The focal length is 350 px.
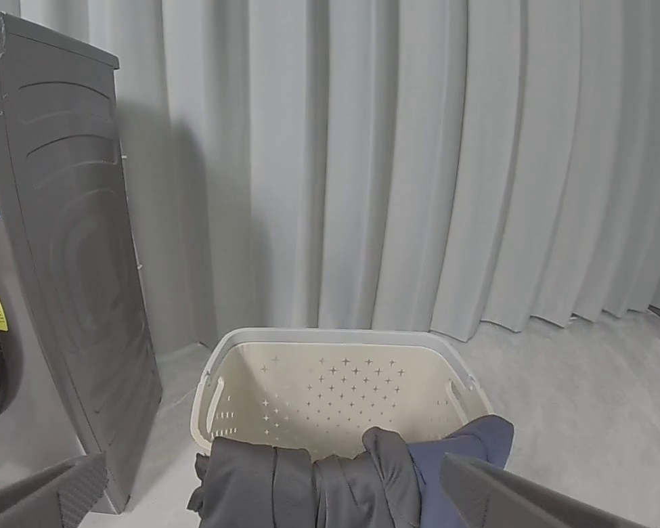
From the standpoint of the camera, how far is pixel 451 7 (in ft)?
2.566

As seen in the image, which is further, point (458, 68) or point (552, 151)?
point (552, 151)

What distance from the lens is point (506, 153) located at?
94.6cm

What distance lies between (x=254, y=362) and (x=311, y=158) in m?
0.521

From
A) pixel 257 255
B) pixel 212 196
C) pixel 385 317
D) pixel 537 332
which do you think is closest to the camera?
pixel 212 196

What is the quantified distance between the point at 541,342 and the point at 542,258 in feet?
1.039

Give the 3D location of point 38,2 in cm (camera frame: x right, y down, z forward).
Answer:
(-67.6, -66.7, 56.1)

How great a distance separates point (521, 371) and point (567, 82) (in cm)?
88.6

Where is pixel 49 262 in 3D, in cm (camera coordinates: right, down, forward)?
(-35.7, -0.5, 36.6)

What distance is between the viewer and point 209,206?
83.4 cm

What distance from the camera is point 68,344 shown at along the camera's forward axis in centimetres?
40.1

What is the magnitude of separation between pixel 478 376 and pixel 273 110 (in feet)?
3.106

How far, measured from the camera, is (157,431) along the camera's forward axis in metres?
0.725

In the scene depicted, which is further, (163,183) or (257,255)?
(257,255)

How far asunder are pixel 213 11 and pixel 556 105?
0.986 m

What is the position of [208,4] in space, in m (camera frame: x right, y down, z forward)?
(-0.250, -0.597, 0.667)

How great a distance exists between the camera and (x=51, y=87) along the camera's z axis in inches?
13.94

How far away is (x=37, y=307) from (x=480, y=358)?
1174 mm

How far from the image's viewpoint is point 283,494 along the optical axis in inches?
12.72

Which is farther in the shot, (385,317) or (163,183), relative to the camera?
(385,317)

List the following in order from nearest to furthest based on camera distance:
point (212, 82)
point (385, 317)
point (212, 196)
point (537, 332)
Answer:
point (212, 82)
point (212, 196)
point (385, 317)
point (537, 332)

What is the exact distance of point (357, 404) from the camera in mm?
627

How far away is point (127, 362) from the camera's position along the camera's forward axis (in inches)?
24.13
